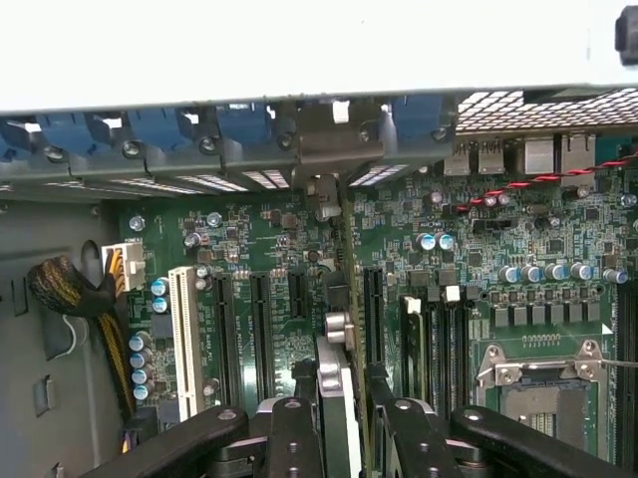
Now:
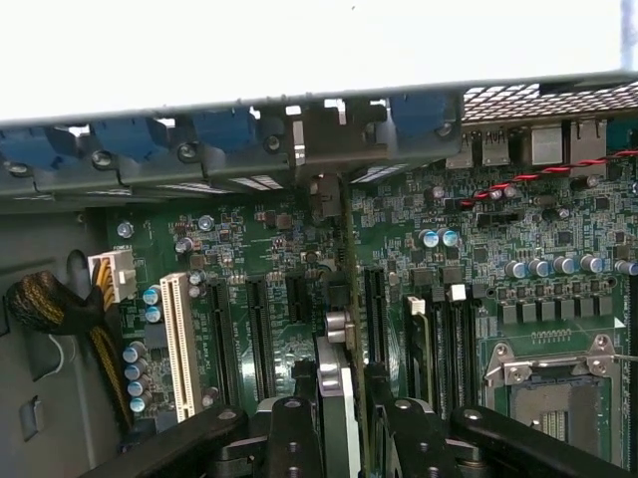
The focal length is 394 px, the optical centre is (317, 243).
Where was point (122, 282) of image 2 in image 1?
[132, 272]
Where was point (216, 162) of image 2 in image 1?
[234, 155]
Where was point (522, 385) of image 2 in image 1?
[513, 387]
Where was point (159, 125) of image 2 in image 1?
[185, 120]
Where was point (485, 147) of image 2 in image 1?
[482, 157]
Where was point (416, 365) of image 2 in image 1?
[410, 364]
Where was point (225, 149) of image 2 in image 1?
[243, 143]
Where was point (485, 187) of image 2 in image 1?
[481, 194]
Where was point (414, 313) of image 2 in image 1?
[410, 311]
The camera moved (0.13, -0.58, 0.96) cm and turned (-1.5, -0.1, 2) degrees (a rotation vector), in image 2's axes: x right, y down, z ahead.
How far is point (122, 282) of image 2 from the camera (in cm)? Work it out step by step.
Match in image 1: (132, 272)
Lens distortion: small
With the camera's turn undone = (132, 272) rotated by (1.5, 0.1, -2) degrees = (134, 268)
Shift in y = 268 − 282 = -14 px
Pixels from centre = 268 − 243 = 25 px
Depth = (focal length × move down − pixels from centre × move ahead) ÷ shift = (394 × (-0.58) − 25 × 0.96) ÷ (-14) = (-228.52 − 24) ÷ (-14) = -252.52 ÷ (-14) = 18.0 cm
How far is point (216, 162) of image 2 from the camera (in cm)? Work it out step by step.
Match in image 1: (234, 155)
Lens distortion: small
With the camera's turn undone = (234, 155) rotated by (1.5, 0.1, -2) degrees = (231, 147)
Shift in x = 231 − 216 = 15 px
Pixels from centre = 231 − 317 = -86 px
Depth = (focal length × move right − pixels from centre × move ahead) ÷ shift = (394 × 0.13 − (-86) × 0.96) ÷ 15 = (51.22 − (-82.56)) ÷ 15 = 133.78 ÷ 15 = 8.9 cm
